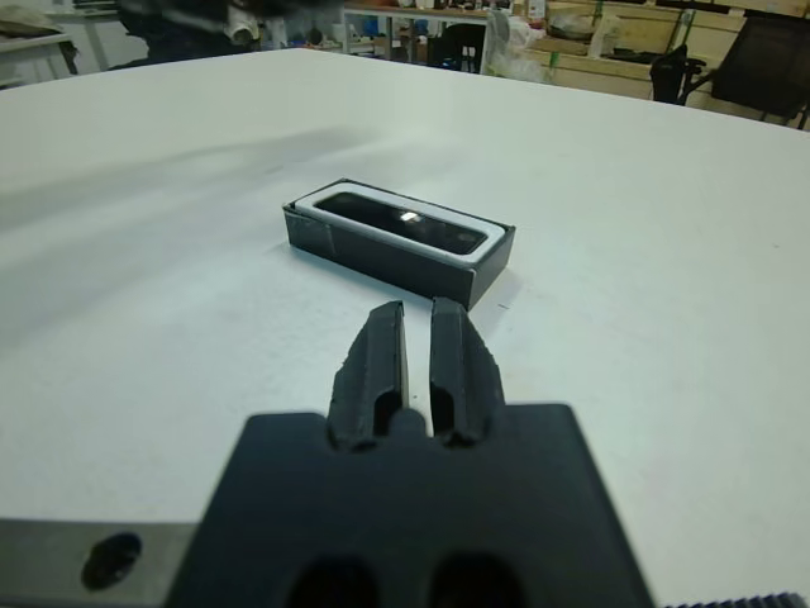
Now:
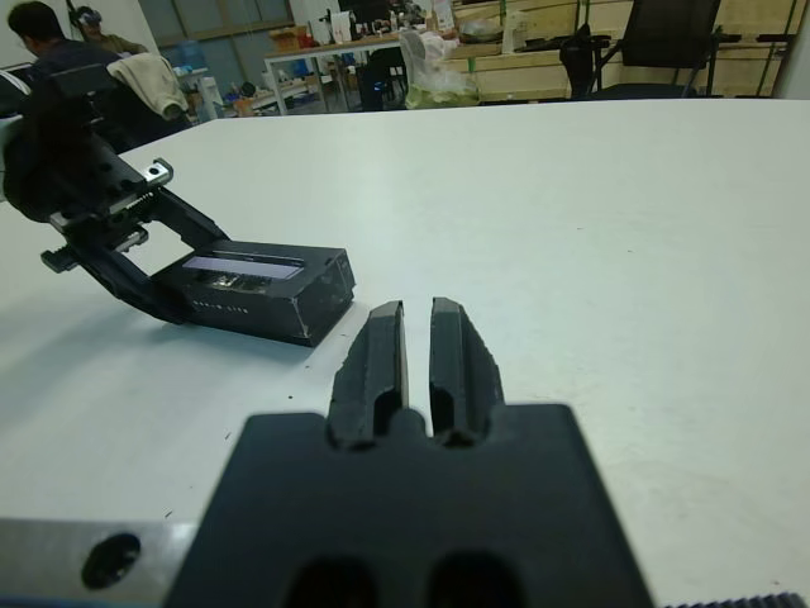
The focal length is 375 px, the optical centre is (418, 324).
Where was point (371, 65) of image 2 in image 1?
[444, 39]
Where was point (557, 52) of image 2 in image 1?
[647, 67]
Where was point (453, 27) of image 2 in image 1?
[543, 17]
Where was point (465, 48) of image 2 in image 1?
[550, 41]
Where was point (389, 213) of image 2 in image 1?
[525, 176]
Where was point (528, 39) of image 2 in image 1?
[616, 47]
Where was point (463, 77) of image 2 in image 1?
[542, 70]
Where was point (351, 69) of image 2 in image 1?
[422, 39]
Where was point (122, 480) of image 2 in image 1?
[229, 436]
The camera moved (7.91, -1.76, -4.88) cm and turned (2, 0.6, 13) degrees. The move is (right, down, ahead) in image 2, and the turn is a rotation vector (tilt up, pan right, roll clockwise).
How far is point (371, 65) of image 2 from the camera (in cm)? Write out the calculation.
In image 1: (444, 39)
Lens distortion: small
With the camera's turn undone = (444, 39) rotated by (-2, -0.6, -13) degrees = (378, 61)
Shift in x = 378 - 371 = 7 px, too small to triangulate
Estimated depth ≈ 346.3 cm
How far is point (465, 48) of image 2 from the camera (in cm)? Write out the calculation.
In image 1: (550, 41)
Lens distortion: small
With the camera's turn undone = (550, 41) rotated by (-2, -0.6, -13) degrees = (479, 41)
Shift in x = 479 - 465 = 14 px
Pixels from centre = 479 - 418 = 61 px
Depth = (focal length × move right - pixels from centre × move ahead) / shift = (375 × 7.91 - 61 × (-4.88)) / 14 = (2966.25 - (-297.68)) / 14 = 3263.93 / 14 = 233.1 cm
